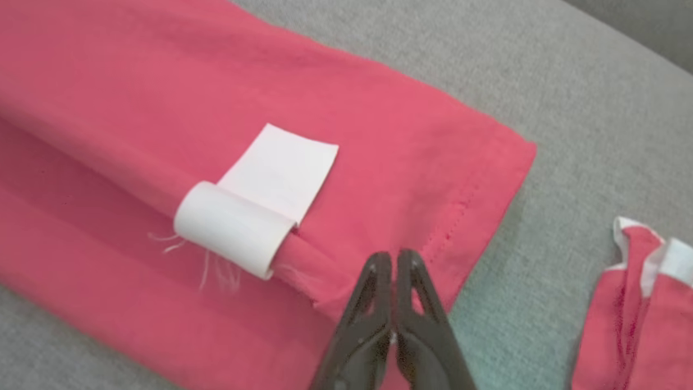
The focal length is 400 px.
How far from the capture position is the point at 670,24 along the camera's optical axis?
32.6 cm

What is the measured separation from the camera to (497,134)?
0.487 feet

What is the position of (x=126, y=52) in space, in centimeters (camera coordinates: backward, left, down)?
(-16.0, 8.0, -5.2)

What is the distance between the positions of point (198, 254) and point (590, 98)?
0.632 ft

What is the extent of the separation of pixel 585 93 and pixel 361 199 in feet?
0.457

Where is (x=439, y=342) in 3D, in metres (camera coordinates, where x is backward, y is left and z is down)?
(-0.073, -0.017, 0.028)

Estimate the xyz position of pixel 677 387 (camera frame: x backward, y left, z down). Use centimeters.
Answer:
(-10.5, -9.9, 5.8)

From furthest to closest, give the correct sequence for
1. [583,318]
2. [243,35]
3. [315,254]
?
[243,35], [583,318], [315,254]

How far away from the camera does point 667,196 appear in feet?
0.557

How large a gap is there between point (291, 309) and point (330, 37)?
0.121m

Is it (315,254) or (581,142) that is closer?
(315,254)

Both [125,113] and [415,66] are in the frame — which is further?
[415,66]

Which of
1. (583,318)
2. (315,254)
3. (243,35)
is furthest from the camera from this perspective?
(243,35)

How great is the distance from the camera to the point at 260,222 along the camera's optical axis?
109mm

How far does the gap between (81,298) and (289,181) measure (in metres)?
0.072

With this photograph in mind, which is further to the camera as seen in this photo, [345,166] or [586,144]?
[586,144]

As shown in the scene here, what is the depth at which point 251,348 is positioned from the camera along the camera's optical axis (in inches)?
4.86

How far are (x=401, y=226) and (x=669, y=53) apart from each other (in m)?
0.363

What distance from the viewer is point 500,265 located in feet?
0.472

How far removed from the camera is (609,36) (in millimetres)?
235

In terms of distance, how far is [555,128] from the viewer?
17.9 centimetres

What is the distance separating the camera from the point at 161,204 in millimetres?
122
